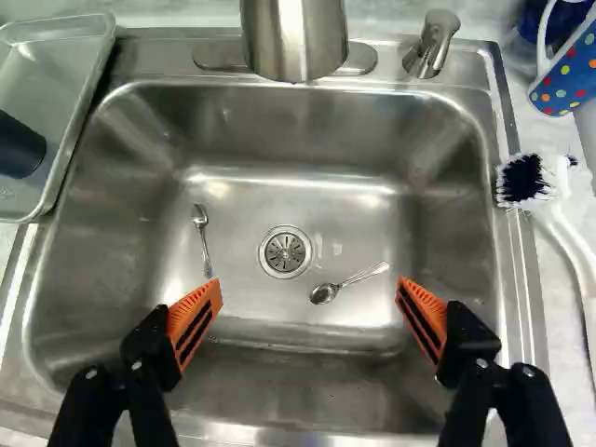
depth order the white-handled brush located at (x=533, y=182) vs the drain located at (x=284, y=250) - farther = drain
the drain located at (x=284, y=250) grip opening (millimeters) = 109
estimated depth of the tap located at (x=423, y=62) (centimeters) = 29.3
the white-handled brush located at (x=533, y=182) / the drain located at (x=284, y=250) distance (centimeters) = 38.0
